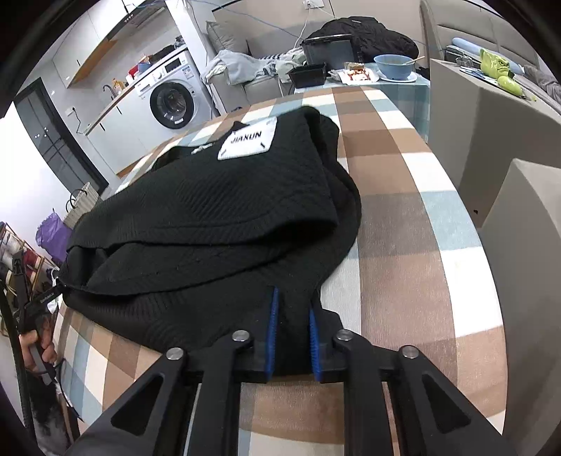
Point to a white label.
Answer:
(249,140)

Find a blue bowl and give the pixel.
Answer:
[396,65]

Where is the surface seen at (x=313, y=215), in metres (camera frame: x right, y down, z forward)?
(0.015, -0.016, 0.130)

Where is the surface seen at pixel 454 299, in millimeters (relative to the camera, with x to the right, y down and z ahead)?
(112, 39, 109)

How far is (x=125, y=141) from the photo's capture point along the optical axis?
6.101ft

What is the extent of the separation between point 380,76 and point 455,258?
2.976ft

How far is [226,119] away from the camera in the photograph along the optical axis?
0.449 metres

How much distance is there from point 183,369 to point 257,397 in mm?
80

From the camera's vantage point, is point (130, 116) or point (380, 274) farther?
point (130, 116)

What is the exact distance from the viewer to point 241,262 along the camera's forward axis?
154 millimetres

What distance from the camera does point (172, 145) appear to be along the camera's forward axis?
1.546ft

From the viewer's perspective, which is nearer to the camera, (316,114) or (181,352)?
(181,352)

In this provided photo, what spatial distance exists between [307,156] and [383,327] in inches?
4.82

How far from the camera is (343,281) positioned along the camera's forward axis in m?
0.144

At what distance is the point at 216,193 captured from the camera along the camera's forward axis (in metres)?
0.166

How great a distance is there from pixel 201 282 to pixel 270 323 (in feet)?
0.313

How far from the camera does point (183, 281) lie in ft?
0.535

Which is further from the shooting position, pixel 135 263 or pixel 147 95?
pixel 147 95

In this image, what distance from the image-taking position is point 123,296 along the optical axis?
17.3 centimetres
